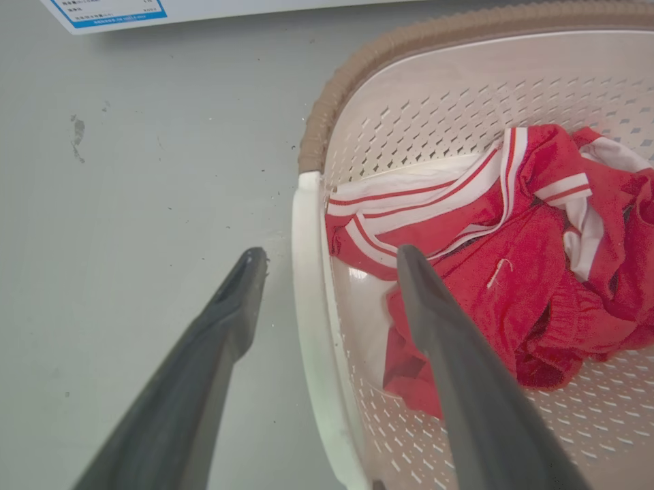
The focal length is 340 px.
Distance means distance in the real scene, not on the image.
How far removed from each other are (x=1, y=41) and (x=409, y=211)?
1.366 ft

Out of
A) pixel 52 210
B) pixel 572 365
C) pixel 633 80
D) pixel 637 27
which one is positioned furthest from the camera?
pixel 52 210

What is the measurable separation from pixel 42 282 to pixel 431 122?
34.2 centimetres

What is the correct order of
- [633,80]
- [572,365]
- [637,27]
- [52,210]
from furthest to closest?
[52,210]
[572,365]
[633,80]
[637,27]

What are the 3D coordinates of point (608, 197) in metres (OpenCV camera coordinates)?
(0.201, -0.034, 0.224)

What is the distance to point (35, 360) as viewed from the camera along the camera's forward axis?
28.4 centimetres

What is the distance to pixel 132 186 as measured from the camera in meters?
0.297

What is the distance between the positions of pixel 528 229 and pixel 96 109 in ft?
1.260

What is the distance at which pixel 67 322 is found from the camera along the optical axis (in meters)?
0.287

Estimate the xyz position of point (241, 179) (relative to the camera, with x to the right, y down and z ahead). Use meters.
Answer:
(-0.076, -0.059, 0.299)

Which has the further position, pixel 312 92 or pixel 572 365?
pixel 312 92

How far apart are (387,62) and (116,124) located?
0.260 m

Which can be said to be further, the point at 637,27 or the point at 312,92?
the point at 312,92

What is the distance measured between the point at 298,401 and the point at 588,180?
28.2 centimetres

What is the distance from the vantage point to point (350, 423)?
0.422 feet

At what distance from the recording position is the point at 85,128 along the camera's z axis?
0.983 feet

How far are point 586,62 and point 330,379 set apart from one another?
228 millimetres

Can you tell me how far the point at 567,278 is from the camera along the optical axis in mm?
234

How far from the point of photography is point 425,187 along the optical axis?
0.265 metres

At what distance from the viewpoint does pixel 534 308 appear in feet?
0.774

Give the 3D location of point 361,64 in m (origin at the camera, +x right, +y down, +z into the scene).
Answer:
(0.016, -0.086, 0.156)

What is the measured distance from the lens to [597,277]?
22.3 cm

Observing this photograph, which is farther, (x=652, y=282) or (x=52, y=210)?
(x=52, y=210)
